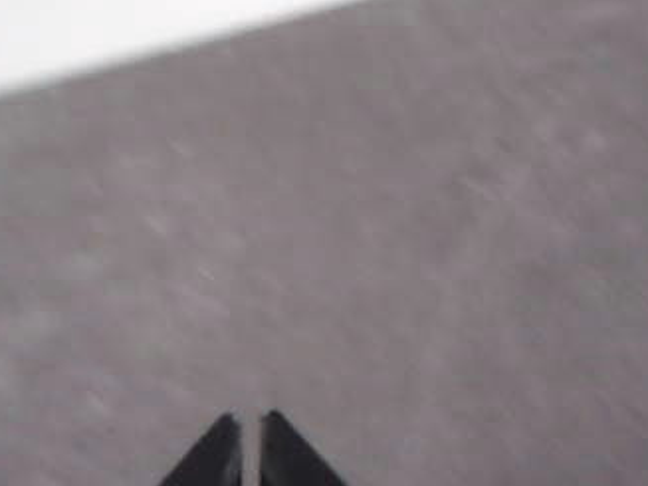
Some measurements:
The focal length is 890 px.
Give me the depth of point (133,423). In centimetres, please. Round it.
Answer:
approximately 34 centimetres
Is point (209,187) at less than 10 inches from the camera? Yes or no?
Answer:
no
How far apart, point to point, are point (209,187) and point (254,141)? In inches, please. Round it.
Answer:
approximately 2 inches
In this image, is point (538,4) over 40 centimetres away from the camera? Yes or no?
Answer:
yes
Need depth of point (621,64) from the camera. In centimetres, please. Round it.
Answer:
approximately 52 centimetres
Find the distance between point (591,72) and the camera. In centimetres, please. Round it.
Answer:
approximately 52 centimetres
